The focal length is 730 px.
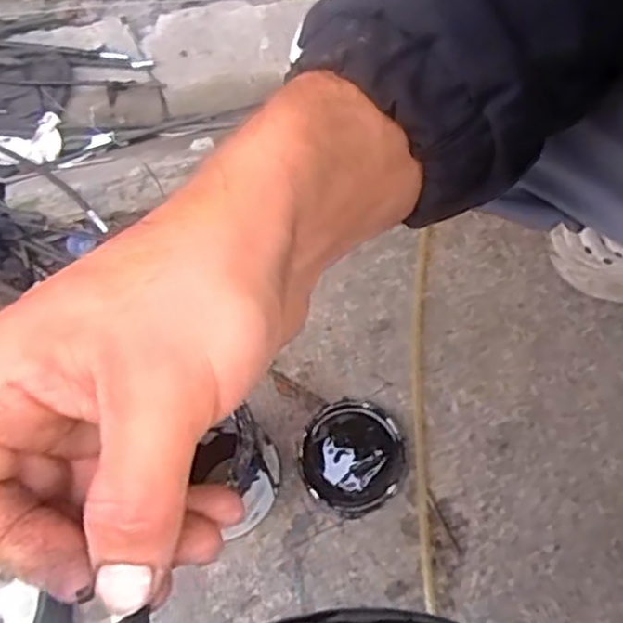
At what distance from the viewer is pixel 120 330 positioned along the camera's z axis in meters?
0.201

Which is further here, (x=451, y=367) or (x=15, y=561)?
(x=451, y=367)

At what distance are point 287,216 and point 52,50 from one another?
0.738 meters

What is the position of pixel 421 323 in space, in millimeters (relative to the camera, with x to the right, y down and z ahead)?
(113, 9, 739)

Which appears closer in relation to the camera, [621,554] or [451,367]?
[621,554]

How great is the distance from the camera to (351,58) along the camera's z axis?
0.249 meters

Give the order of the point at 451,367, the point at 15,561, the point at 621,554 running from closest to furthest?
the point at 15,561, the point at 621,554, the point at 451,367

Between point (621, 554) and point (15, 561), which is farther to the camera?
point (621, 554)

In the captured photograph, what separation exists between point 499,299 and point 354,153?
530mm

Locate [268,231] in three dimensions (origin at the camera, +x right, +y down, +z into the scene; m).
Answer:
(-0.012, -0.025, 0.218)

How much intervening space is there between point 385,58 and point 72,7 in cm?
73.3

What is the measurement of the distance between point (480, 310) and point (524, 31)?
0.484 m

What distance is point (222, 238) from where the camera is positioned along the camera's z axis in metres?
0.212

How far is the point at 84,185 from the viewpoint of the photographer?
795 millimetres

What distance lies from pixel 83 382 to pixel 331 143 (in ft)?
0.344

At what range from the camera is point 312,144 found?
23.1 centimetres

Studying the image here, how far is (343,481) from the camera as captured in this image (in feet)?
2.211

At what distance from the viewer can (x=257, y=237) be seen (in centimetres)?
21.5

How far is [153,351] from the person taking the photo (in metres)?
0.196

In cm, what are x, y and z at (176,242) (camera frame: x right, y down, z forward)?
(-3.8, -2.1, 21.0)

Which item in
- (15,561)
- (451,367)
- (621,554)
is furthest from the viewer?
(451,367)

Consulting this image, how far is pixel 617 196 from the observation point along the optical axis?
0.438 m

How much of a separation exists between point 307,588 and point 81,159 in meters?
0.513
